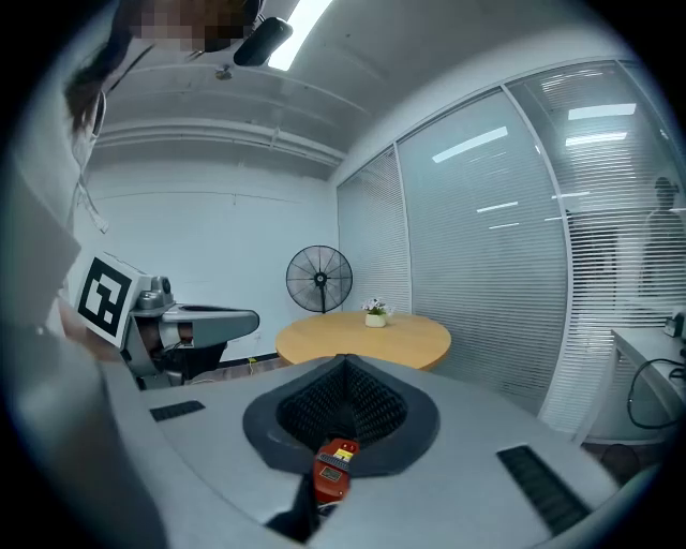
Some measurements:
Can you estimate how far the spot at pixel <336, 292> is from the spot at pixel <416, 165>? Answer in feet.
Just about 5.3 ft.

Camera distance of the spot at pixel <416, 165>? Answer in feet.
Depth: 3.9 ft.

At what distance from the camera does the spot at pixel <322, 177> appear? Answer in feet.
It's about 7.7 ft away.

